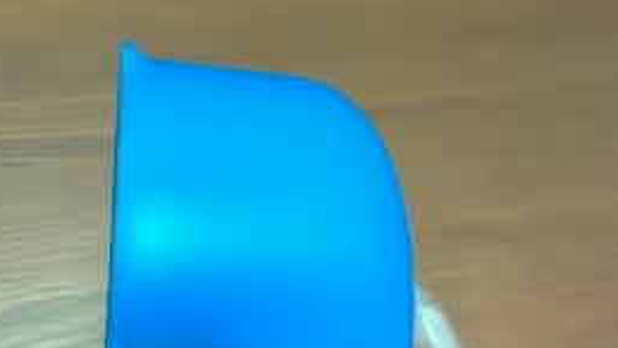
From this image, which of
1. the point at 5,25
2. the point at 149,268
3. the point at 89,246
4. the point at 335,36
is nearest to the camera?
the point at 149,268

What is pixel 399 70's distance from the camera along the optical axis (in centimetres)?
53.4

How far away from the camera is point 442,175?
1.678ft

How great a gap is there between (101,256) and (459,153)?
0.779 feet

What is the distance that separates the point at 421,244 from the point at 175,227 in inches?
15.48

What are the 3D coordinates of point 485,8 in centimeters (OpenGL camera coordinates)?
(12.0, 11.7, -58.0)

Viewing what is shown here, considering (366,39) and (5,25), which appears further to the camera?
(366,39)

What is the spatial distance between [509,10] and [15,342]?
1.332 ft

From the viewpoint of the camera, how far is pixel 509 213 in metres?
0.515

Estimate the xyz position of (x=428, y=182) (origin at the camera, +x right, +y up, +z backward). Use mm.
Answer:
(70, -4, -506)

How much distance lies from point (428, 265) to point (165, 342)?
39.2cm

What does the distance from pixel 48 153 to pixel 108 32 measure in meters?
0.094

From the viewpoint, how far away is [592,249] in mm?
524

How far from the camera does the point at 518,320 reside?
0.488 metres

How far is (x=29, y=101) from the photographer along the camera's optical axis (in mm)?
439

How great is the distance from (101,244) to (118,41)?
0.135 metres

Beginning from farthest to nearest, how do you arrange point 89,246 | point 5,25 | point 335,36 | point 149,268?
point 335,36 → point 5,25 → point 89,246 → point 149,268

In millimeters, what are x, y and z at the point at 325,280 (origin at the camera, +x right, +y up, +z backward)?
(2, -14, -109)

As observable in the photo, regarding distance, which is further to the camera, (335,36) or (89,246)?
(335,36)

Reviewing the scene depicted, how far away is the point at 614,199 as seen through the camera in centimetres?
54.5

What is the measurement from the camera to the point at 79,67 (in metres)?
0.459

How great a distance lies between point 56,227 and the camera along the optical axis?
1.362 feet
